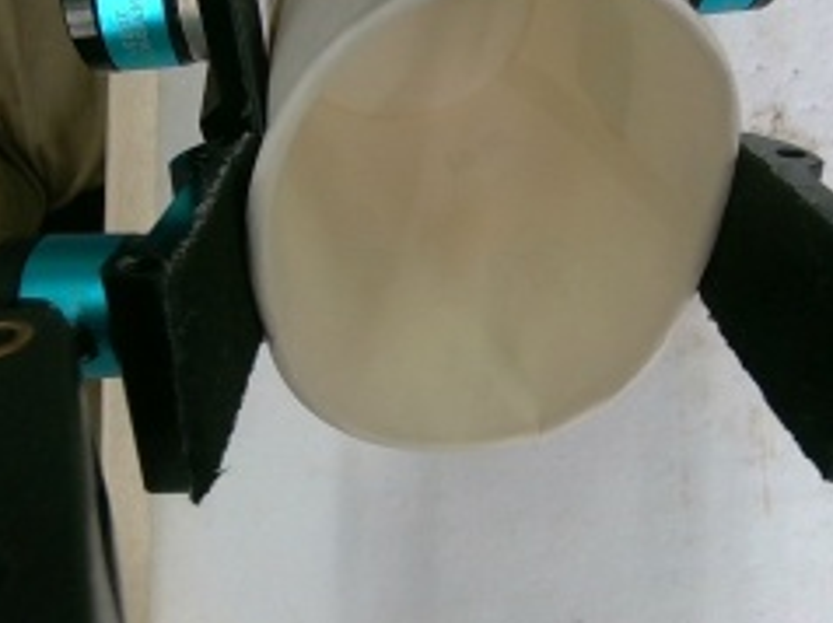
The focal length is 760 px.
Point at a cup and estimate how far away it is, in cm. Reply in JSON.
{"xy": [491, 183], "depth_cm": 13.2}
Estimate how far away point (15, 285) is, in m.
0.07
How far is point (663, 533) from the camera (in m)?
0.21
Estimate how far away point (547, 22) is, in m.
0.13
